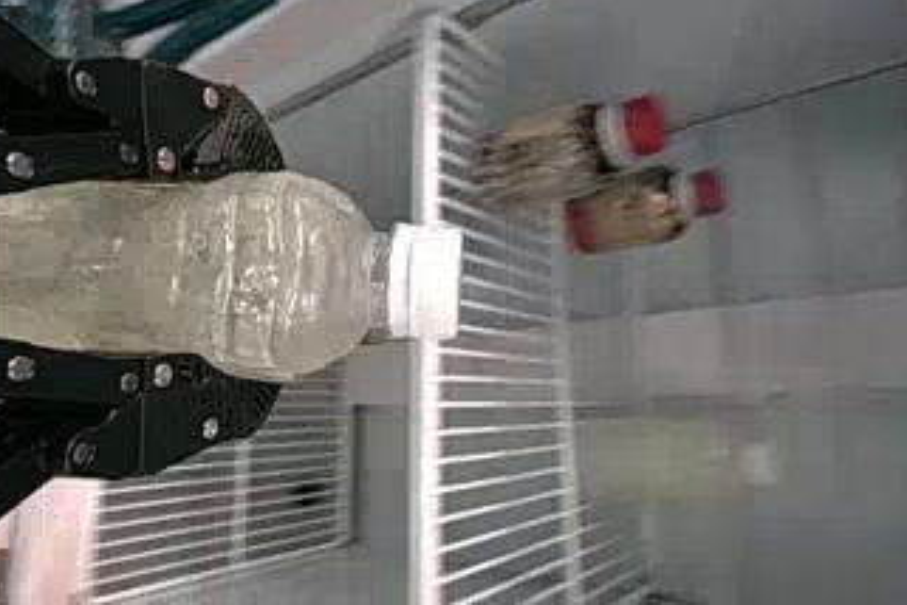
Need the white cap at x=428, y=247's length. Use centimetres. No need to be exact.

approx. 3 centimetres

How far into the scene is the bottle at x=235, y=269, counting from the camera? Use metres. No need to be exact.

approx. 0.14 metres

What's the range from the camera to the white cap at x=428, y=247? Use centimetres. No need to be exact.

approx. 15 centimetres

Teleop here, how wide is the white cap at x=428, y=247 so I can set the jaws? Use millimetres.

approx. 18 millimetres

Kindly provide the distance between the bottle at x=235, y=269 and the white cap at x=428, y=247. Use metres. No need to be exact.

approx. 0.05 metres

